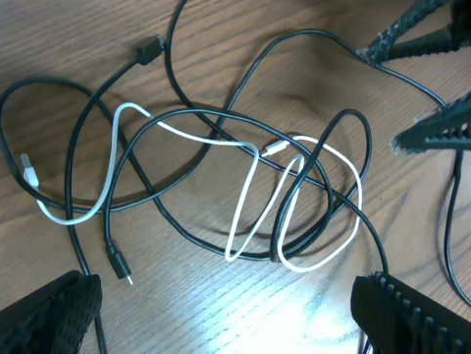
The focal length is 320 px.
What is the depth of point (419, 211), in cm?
32.0
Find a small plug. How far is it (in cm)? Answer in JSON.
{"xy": [151, 49], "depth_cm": 28.0}
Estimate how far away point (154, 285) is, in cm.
25.6
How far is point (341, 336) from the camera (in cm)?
28.4
